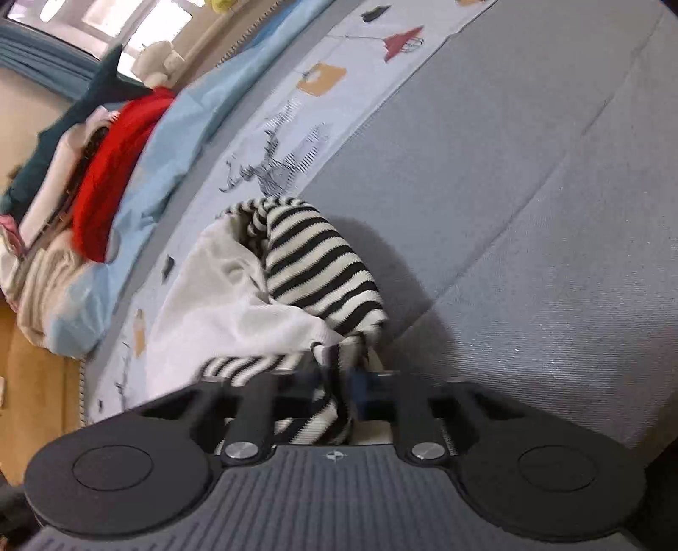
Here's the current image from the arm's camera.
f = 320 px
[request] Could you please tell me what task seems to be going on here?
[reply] The gripper seems to be handling a piece of clothing on a flat grey surface, perhaps to fold or move it.
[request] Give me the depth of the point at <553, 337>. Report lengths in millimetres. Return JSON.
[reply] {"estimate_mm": 142}
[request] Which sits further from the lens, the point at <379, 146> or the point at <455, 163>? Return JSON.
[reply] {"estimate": "point at <379, 146>"}
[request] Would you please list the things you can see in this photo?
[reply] I can see a black gripper, a white garment with black-and-white striped parts, a grey fabric surface with a printed strip, a light blue cloth, a pile of folded fabrics including a red one, and a bright window.
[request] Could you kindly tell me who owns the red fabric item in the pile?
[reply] I'm sorry, but the photo doesn't show who owns the red item, so I can't tell.
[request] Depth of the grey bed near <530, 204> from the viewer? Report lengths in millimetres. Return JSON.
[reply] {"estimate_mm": 169}
